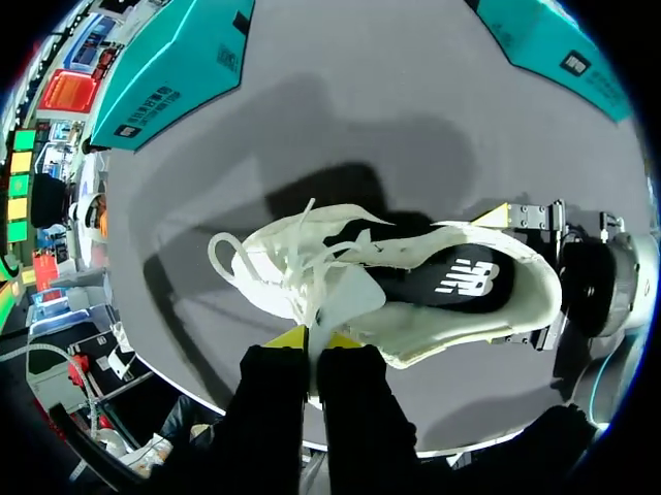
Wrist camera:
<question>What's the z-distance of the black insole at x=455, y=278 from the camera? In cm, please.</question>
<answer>15.4 centimetres</answer>
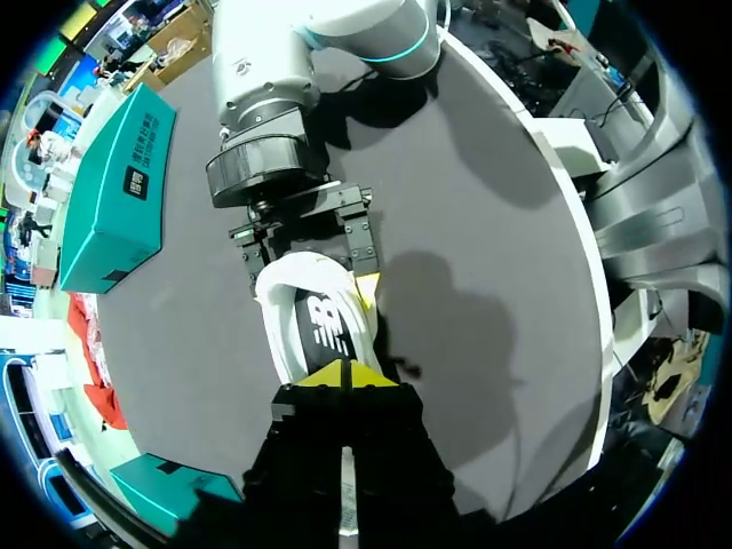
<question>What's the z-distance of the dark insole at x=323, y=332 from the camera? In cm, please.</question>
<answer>21.7 centimetres</answer>
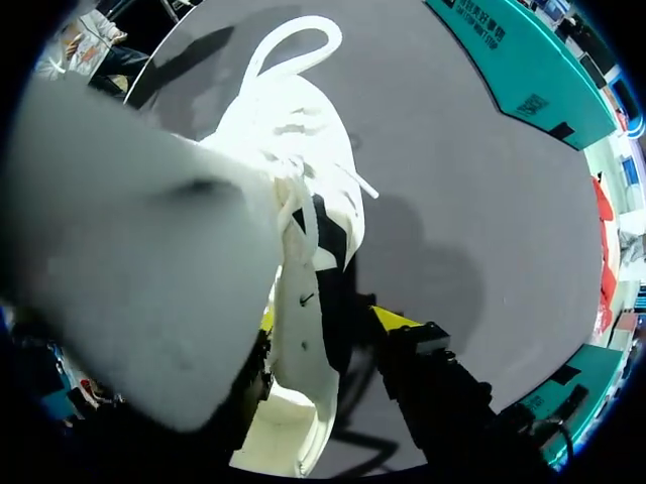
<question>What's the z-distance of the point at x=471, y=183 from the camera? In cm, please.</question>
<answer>16.6 centimetres</answer>
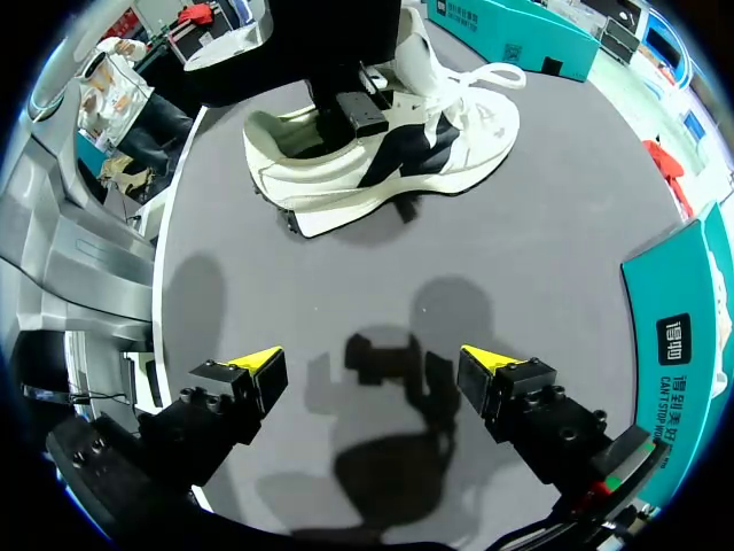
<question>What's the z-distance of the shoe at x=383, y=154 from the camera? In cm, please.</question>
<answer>16.9 centimetres</answer>
